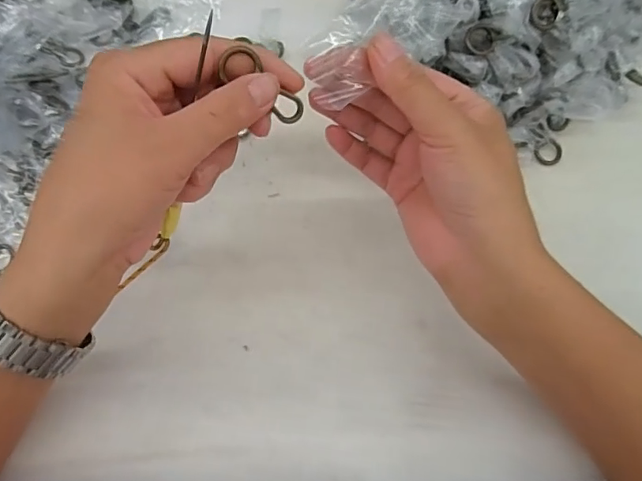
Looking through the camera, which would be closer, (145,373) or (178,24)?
(145,373)

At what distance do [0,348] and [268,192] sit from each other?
8.39 inches

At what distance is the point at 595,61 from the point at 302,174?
0.227 metres

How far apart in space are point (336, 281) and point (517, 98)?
19.2cm

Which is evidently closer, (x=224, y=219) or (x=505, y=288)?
(x=505, y=288)

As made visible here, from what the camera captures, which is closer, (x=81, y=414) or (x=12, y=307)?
(x=12, y=307)

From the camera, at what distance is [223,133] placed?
0.234m

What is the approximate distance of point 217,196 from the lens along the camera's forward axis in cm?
36.9

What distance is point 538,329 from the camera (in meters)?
0.261

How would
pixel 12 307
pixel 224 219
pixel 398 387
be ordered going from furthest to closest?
1. pixel 224 219
2. pixel 398 387
3. pixel 12 307

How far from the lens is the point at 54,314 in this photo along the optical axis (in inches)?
8.74

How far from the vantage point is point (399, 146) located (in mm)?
326

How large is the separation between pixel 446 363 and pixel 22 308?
0.256 m

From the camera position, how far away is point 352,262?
358 millimetres

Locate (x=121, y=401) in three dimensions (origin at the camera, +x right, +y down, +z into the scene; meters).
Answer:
(-0.128, 0.103, 0.297)

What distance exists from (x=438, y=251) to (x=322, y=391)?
0.406 ft

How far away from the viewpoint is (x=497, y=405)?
1.051 feet

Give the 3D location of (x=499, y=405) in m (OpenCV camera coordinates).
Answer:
(0.112, 0.106, 0.320)

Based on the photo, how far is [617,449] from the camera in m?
0.278

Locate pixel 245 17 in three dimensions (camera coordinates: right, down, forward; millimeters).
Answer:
(-69, -200, 435)

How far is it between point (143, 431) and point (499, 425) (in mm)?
225

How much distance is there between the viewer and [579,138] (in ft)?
1.335

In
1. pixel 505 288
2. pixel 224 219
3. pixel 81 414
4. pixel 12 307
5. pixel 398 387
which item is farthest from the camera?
pixel 224 219
